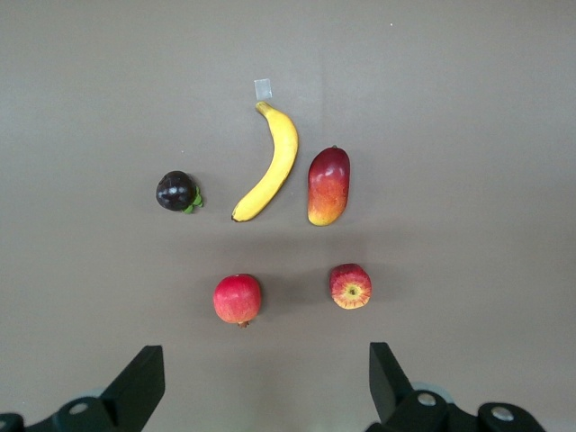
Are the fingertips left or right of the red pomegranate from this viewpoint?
Right.

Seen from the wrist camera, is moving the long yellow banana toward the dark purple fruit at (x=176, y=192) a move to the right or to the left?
Left.

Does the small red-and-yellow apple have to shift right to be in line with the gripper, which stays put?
No.

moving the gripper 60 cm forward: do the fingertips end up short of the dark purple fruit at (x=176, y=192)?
No.

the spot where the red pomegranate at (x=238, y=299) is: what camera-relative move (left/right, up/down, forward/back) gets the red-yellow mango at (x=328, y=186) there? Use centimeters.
Left 13.6 cm / down 17.1 cm / forward 2.7 cm.

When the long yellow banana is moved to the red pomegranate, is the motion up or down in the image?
Down.

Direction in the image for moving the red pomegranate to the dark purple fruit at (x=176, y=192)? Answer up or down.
Up.

